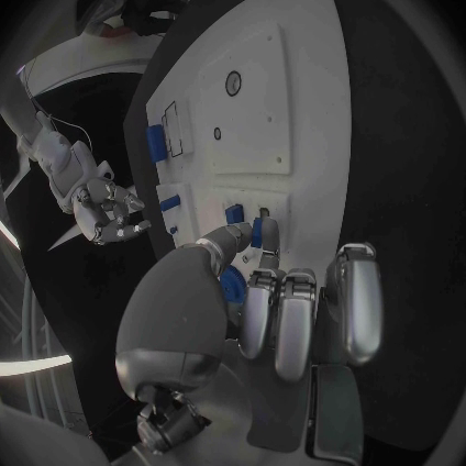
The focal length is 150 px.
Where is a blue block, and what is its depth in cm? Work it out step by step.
Position in the image: (158, 151)
Edges: (153, 125), (160, 161)
Apparent span = √((160 - 153)² + (161 - 125)²) = 37 px
Physical span ≈ 5.7 cm
Distance = focal length · physical span / apparent span = 150 · 5.7 / 37 = 23.1 cm
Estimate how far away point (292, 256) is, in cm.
15.2
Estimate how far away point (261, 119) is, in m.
0.109
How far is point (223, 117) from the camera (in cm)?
13.3
